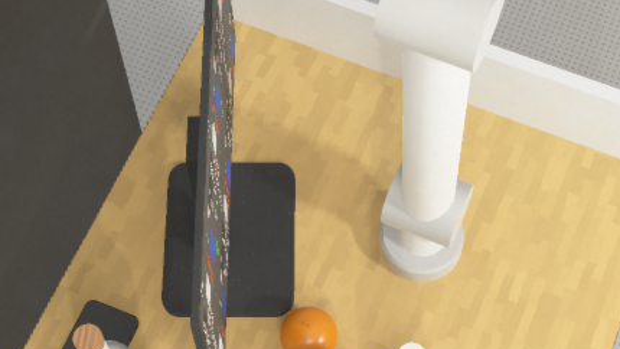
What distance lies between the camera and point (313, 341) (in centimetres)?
157.6

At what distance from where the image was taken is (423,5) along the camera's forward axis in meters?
1.06

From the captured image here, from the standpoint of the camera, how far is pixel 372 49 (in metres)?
1.78

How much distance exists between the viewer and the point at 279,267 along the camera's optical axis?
167.8 centimetres

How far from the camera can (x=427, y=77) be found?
116.1 cm

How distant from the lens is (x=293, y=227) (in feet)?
5.59

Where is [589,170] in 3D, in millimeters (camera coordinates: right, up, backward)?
(376, 5, -1747)

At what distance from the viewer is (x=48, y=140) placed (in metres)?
1.99

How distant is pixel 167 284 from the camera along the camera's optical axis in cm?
166.8

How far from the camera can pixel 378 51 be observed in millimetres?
1774

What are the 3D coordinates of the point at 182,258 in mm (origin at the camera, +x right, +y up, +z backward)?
(-165, -109, -1684)

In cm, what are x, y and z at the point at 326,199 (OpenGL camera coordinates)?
(2.2, -3.4, -173.2)
